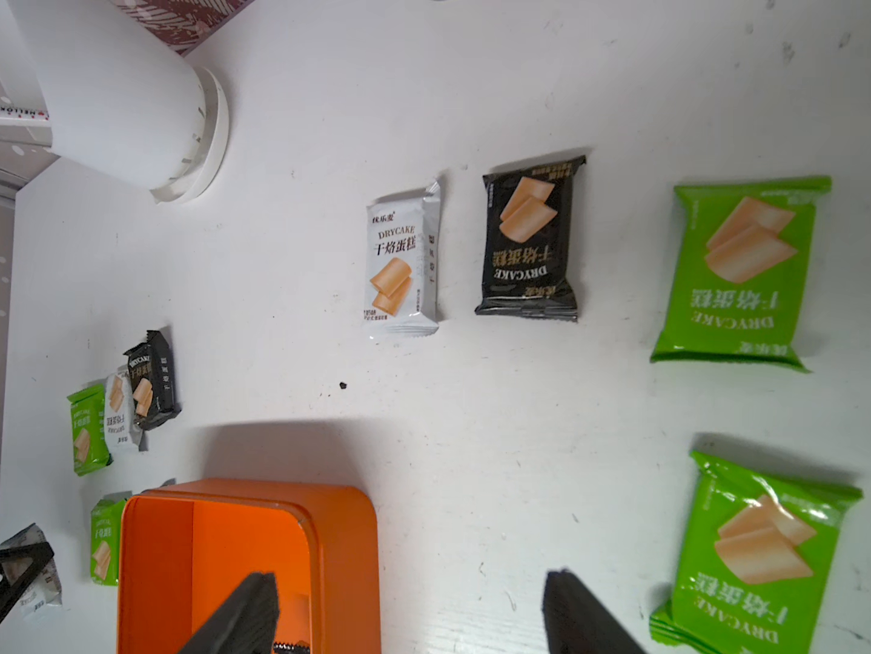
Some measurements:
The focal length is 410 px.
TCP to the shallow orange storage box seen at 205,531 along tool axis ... 17.5 cm
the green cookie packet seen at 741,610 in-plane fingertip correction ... 13.1 cm right, then 6.5 cm down
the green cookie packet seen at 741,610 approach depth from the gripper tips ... 4.1 cm
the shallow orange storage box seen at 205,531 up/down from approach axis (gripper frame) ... 17.7 cm down
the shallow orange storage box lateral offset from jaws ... 16.6 cm left
